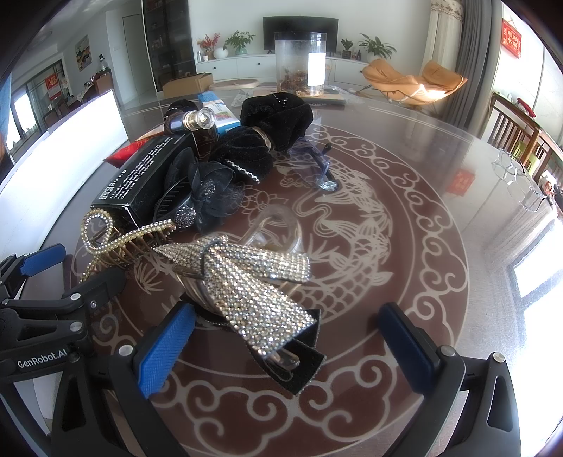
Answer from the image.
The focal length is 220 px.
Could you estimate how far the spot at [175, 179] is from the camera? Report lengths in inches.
5.7 inches.
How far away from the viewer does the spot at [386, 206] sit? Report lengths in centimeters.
16.5 centimeters.
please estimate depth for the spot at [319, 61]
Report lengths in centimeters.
25.5 centimeters.
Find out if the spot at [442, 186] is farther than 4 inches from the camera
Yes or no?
Yes.
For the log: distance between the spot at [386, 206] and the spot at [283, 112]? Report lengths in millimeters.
118 millimeters.
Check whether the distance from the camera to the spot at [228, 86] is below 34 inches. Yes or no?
No.
